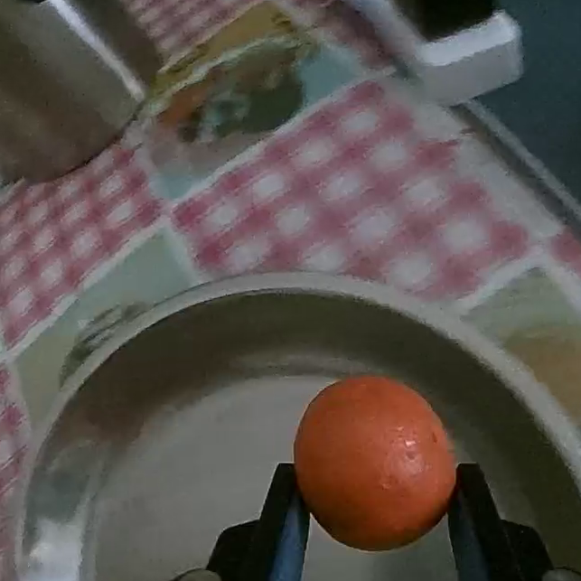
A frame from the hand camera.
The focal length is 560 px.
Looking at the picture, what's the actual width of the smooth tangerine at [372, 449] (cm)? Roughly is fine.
3 cm
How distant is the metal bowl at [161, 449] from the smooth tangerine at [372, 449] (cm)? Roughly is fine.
15 cm
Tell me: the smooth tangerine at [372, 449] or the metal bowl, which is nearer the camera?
the smooth tangerine
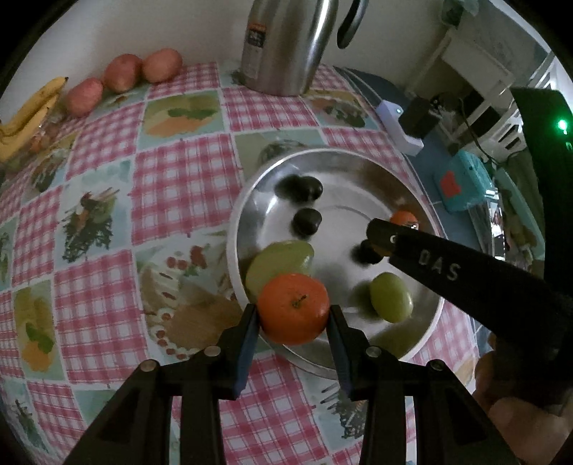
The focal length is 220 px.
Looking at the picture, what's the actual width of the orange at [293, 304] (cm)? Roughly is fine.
4 cm
